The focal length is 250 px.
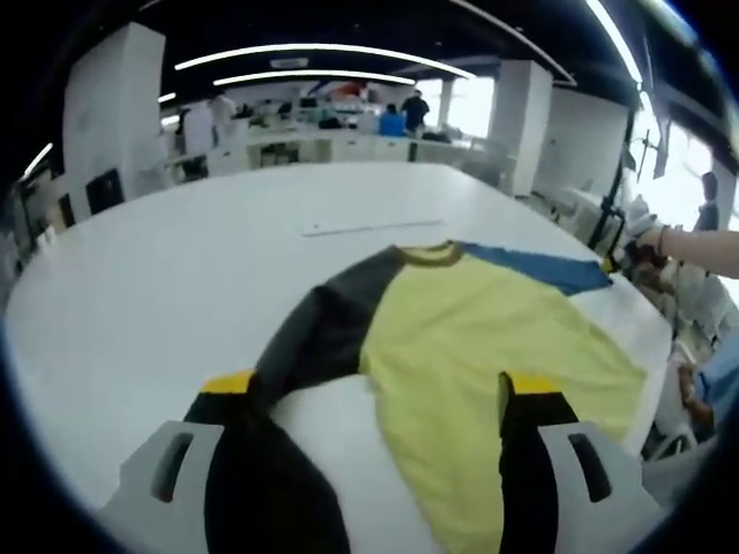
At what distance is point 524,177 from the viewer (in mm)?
3576

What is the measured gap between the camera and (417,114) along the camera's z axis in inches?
150.70

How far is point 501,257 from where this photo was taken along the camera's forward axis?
0.404m

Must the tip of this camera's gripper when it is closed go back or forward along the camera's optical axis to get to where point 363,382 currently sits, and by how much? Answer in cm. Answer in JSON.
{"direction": "forward", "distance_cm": 8.6}

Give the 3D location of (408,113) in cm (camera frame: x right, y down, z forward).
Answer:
(54.7, -297.6, 386.1)

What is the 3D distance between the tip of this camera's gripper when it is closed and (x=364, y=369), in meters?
0.105

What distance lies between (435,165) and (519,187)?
3.552m

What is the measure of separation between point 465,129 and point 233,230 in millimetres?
5623

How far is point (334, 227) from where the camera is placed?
0.448 m

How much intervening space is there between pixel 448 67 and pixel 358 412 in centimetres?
615.9

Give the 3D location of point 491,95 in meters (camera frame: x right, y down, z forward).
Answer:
(2.303, -3.655, 3.660)

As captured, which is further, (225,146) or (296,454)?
(225,146)

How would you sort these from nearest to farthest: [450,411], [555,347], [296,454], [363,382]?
[296,454]
[450,411]
[363,382]
[555,347]

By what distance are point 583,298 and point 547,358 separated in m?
0.214

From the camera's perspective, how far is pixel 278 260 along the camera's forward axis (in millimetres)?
353

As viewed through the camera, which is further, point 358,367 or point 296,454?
point 358,367

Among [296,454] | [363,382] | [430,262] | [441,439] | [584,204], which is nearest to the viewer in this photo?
[296,454]

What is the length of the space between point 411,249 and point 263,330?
257 mm

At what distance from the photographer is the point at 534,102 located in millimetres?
2779

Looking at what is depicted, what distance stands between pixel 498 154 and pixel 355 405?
3.003 m

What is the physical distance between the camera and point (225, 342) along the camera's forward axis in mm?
223

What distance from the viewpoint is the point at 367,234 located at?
43.8cm

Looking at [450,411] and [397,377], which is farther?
[397,377]

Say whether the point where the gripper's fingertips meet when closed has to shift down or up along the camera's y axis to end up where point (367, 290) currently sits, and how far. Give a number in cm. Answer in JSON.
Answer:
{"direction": "up", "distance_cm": 3.0}

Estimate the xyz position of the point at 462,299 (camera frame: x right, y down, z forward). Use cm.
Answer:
(10.9, 3.3, 30.8)

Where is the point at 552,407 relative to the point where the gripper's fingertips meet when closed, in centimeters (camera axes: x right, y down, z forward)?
(6.9, 0.1, -5.8)

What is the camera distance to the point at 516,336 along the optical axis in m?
0.261
